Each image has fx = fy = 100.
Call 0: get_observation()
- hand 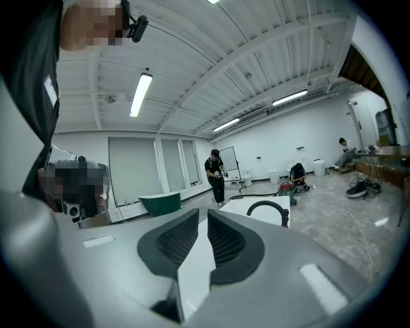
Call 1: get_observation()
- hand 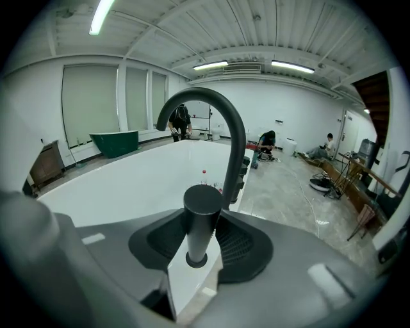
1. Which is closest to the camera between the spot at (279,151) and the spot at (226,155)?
spot at (226,155)
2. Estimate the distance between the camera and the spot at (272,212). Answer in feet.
2.8
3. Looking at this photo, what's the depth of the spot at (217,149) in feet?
3.1
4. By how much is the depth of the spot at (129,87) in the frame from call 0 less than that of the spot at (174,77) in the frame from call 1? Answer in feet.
6.2
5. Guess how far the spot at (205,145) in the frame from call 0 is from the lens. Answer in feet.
17.5
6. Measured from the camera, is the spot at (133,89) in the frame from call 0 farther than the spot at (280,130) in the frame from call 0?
nope
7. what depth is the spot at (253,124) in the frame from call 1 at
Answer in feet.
11.8
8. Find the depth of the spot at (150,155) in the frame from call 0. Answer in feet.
11.0
